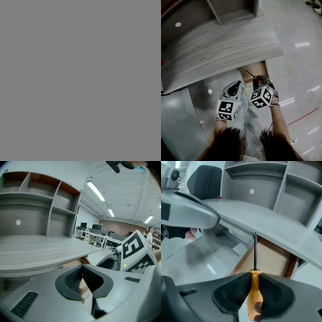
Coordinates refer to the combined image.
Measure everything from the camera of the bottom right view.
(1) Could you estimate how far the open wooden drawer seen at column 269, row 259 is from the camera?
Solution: About 236mm
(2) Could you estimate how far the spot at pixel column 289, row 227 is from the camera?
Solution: About 202mm
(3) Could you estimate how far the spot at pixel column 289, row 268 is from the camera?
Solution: About 186mm
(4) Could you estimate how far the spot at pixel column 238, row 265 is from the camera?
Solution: About 216mm
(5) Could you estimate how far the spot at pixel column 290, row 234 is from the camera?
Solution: About 154mm
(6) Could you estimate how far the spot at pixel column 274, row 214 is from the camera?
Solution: About 324mm
